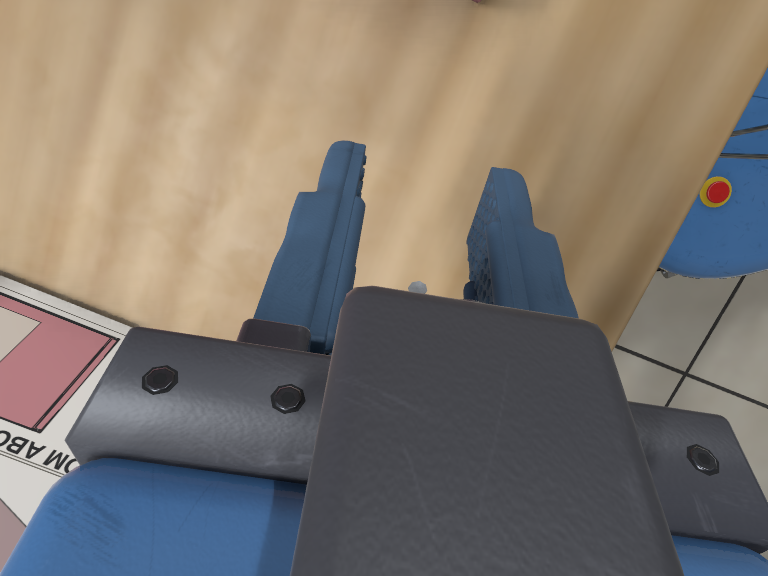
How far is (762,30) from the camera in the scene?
10.53 inches

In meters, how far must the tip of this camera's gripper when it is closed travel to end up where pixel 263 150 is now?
0.170

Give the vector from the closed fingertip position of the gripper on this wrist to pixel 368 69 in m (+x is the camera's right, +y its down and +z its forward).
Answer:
(-0.020, -0.095, 0.126)

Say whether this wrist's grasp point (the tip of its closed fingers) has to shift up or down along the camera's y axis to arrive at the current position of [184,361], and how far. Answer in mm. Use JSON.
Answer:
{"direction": "down", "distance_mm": 40}

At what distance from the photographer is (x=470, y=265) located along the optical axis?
0.153 metres

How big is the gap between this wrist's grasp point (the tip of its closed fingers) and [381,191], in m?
0.145

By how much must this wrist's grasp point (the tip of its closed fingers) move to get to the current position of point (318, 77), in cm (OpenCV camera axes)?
(-4.9, -9.1, 12.8)

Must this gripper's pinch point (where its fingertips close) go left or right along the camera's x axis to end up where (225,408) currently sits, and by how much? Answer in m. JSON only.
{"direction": "left", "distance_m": 0.033}

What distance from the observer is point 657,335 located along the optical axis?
1.111 meters

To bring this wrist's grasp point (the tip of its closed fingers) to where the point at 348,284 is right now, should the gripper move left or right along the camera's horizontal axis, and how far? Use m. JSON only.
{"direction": "left", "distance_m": 0.019}

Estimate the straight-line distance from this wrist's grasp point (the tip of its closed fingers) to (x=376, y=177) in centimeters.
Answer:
14.5

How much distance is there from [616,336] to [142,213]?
0.305 meters

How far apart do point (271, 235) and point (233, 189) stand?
0.035 m

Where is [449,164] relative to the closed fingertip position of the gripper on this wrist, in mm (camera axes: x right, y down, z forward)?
(27, -43, 136)

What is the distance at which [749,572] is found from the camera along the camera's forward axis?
6.1cm

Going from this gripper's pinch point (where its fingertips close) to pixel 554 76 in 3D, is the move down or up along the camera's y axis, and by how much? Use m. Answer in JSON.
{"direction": "up", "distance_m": 0.089}

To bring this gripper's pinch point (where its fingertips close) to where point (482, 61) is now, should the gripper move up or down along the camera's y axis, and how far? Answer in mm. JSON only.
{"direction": "up", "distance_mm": 97}

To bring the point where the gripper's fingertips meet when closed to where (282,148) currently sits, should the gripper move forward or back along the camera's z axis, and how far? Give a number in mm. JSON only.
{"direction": "forward", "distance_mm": 138}

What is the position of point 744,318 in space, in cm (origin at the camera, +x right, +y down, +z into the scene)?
(79.7, 6.7, 109.4)

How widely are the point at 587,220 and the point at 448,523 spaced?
0.287 m
